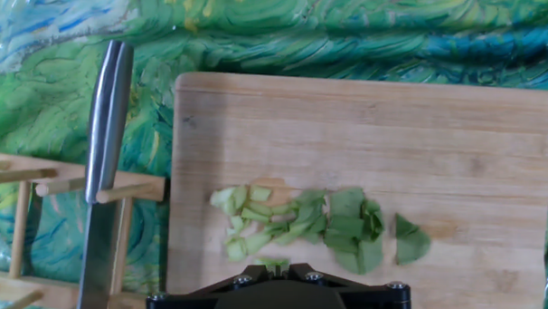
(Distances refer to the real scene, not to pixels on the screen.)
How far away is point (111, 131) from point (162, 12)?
143mm

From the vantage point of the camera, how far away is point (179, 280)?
36.9 centimetres

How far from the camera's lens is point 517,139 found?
356mm

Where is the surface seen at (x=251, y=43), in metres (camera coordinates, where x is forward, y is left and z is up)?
(0.367, 0.020, 0.099)

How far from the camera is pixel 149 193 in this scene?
0.372 metres

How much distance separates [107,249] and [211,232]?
8.8cm

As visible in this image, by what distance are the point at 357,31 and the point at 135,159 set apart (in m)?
0.234

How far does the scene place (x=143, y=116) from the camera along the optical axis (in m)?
0.381

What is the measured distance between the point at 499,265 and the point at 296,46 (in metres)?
0.266

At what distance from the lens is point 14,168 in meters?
0.374

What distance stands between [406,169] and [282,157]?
110 millimetres

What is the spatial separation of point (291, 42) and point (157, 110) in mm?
137

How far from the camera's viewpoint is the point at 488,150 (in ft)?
1.172

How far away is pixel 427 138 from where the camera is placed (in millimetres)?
359

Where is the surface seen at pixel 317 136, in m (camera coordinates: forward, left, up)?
(0.362, -0.039, 0.016)

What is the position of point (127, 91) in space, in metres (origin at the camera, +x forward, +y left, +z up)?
(0.304, 0.107, 0.046)

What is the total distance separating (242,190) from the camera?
1.187 ft

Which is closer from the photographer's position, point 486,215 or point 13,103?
point 486,215

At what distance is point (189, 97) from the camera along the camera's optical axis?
0.366 m

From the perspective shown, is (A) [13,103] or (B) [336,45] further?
(A) [13,103]

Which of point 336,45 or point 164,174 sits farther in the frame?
point 164,174
